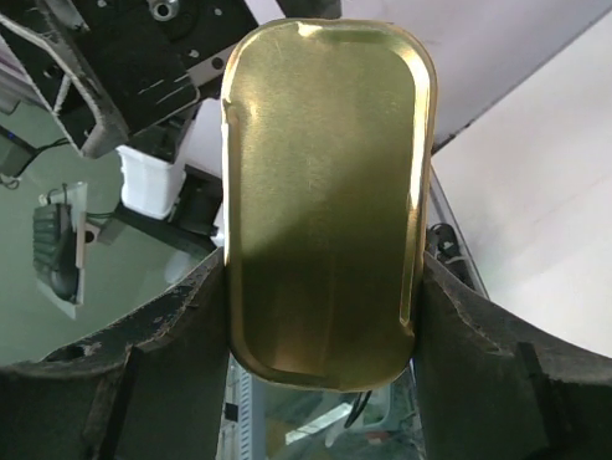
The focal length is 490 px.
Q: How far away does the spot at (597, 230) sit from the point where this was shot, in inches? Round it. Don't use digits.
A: twenty inches
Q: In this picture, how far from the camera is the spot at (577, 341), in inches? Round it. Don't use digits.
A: nineteen inches
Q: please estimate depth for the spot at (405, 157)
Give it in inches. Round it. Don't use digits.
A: four inches
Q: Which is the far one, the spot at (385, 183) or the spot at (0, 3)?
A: the spot at (0, 3)
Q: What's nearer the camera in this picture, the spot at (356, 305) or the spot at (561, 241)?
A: the spot at (356, 305)
